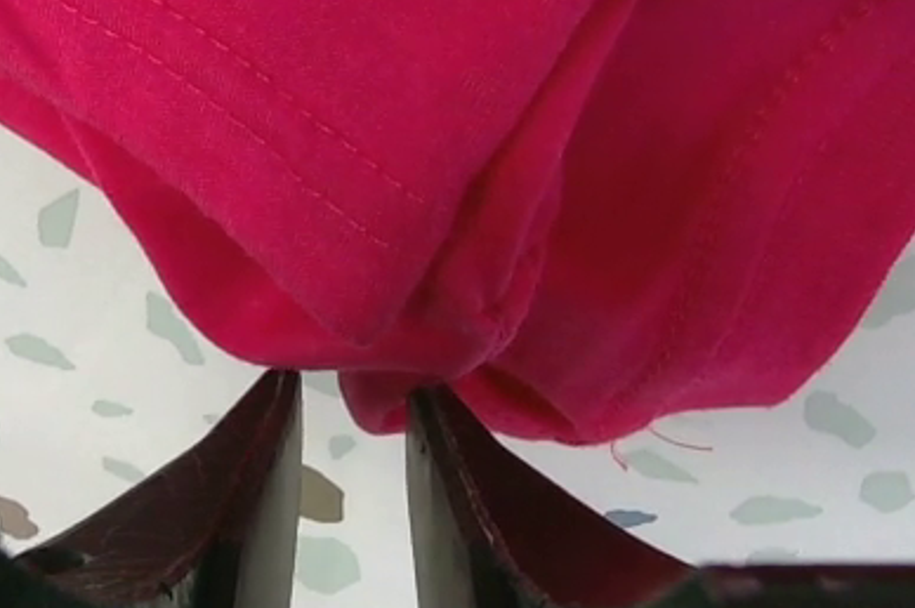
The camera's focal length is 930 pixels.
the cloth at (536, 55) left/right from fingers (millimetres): right: 19
